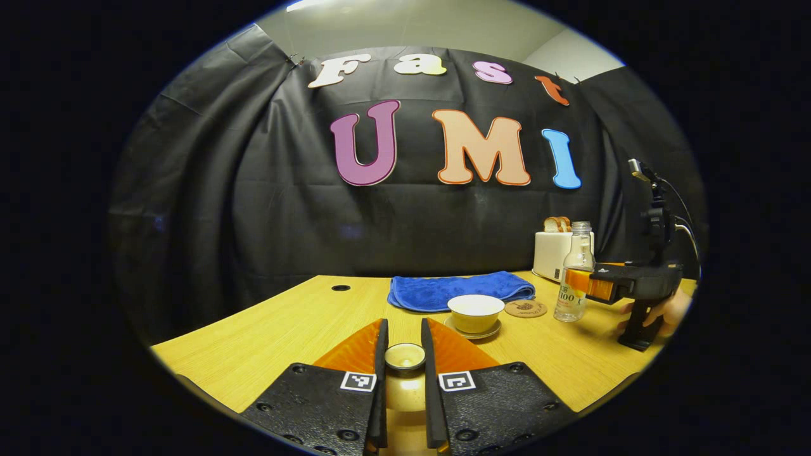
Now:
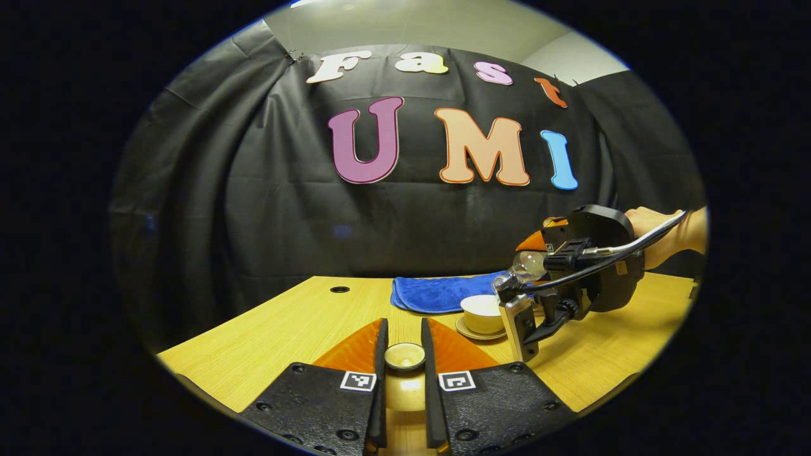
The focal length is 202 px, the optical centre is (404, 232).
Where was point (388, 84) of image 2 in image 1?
[387, 87]
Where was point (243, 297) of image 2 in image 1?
[250, 297]
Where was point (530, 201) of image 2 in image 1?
[530, 201]
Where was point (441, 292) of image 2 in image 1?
[436, 291]
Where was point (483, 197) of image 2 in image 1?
[483, 197]
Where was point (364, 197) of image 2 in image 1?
[366, 199]
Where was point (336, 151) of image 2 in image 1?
[338, 154]
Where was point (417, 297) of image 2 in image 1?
[412, 296]
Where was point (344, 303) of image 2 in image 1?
[344, 301]
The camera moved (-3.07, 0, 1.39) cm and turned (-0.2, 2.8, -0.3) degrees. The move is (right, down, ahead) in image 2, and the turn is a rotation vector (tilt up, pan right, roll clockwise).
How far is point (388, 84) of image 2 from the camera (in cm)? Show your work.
Same point in image 1: (387, 87)
Lens distortion: too large to triangulate
Depth by eye ≈ 58.4 cm
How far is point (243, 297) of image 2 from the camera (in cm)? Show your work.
Same point in image 1: (250, 297)
Lens distortion: too large to triangulate
Depth by eye ≈ 56.7 cm
